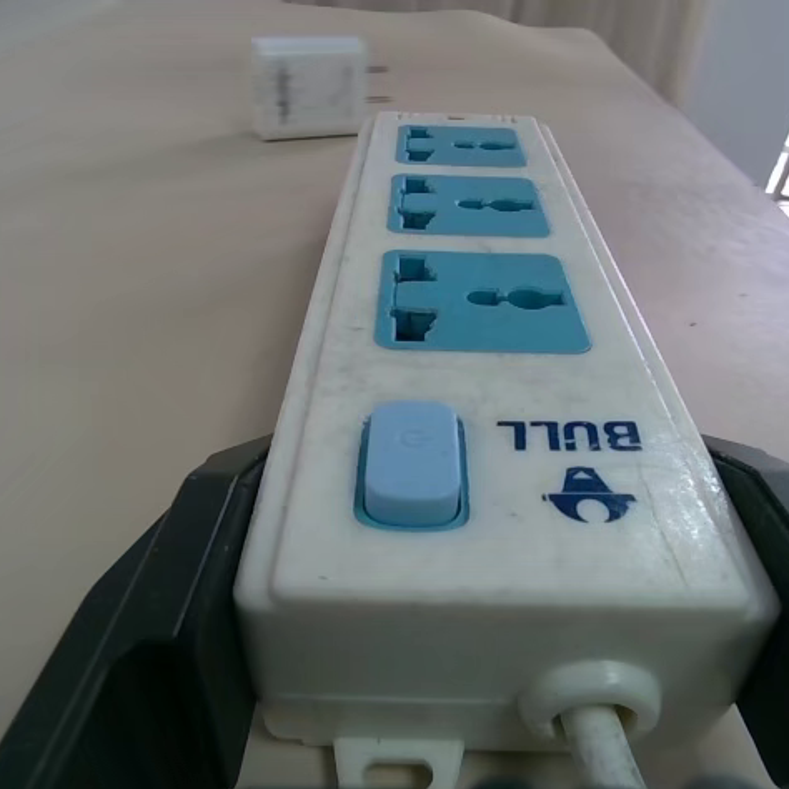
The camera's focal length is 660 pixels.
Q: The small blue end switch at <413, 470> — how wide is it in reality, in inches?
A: 0.4 inches.
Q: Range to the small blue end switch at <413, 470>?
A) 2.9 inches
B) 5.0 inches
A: A
